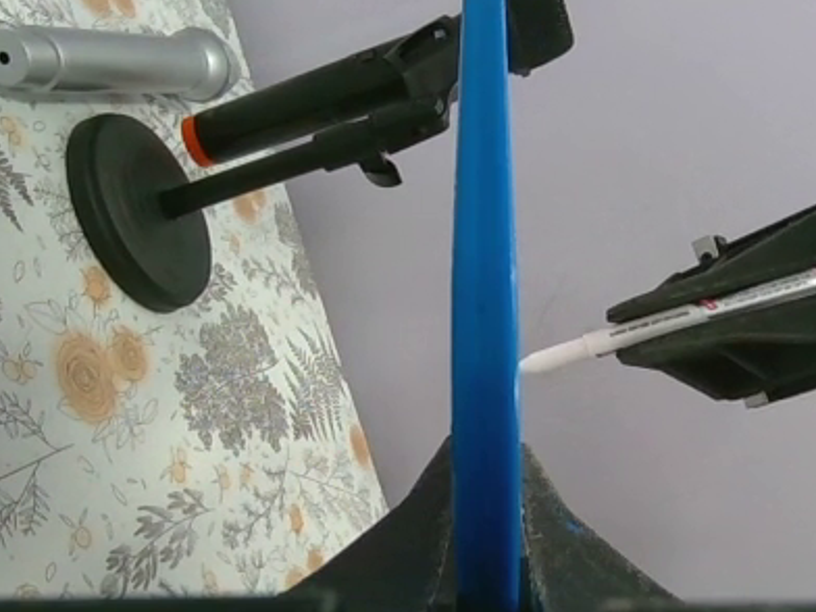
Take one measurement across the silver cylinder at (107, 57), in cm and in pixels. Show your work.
Real size: about 3.2 cm
Edges: (107, 32), (107, 92)
Size in the image = 92 - 32 = 60 px
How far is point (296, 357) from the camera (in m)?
0.652
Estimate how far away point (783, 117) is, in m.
0.740
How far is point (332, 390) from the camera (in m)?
0.713
